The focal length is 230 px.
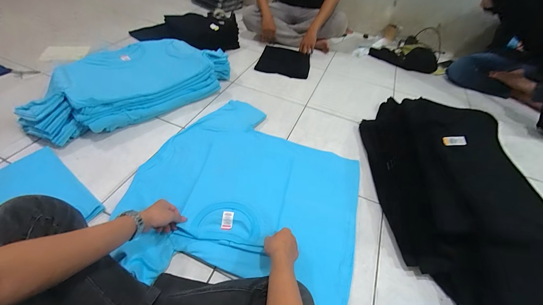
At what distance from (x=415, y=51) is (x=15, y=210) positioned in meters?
1.776

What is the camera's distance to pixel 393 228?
70.6cm

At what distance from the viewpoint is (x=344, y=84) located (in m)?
1.241

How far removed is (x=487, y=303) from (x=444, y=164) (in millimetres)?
354

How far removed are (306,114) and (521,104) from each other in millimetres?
1165

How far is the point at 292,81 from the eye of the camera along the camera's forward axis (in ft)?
3.967

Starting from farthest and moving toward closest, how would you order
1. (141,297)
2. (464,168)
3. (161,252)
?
1. (464,168)
2. (161,252)
3. (141,297)

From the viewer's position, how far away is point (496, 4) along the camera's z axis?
118.2 centimetres

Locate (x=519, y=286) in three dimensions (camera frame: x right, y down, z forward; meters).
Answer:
(0.564, 0.306, 0.521)

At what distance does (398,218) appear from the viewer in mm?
713

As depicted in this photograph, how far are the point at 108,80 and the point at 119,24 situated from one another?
87.8 centimetres

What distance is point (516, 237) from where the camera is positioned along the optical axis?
1.778ft

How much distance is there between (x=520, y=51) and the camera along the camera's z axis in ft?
3.904

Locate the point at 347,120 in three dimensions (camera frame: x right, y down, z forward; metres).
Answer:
(0.340, -0.144, 1.029)

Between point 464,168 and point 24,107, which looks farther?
point 24,107

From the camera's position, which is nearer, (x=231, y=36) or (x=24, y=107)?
(x=24, y=107)

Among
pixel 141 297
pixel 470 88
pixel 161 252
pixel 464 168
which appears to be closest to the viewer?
pixel 141 297

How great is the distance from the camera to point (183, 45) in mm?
1055

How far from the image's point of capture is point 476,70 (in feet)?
4.166

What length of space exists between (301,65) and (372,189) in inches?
33.00

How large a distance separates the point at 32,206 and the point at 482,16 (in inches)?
80.43

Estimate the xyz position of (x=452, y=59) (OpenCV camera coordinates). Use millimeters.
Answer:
(1163, -600, 1470)

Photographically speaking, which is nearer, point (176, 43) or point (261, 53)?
point (176, 43)
